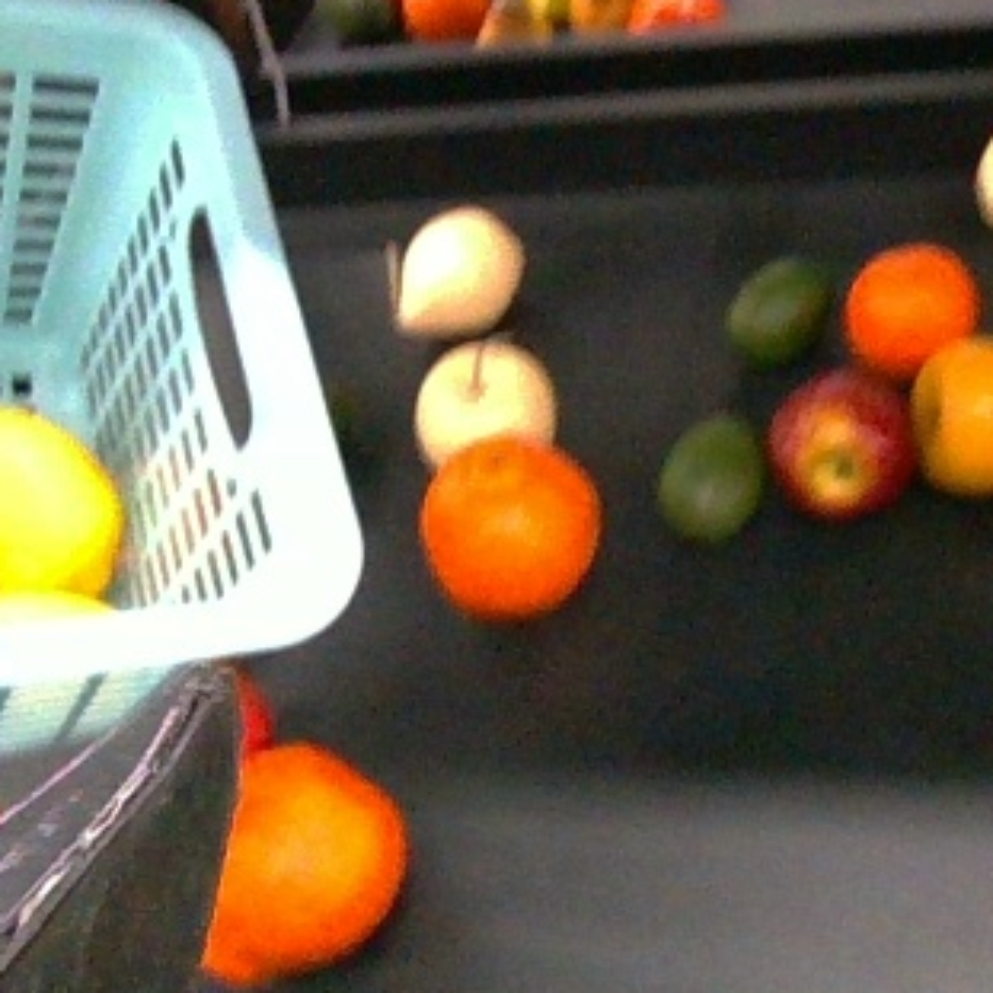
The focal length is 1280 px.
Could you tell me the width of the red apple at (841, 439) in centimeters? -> 7.9cm
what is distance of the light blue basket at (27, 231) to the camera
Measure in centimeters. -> 60.8cm
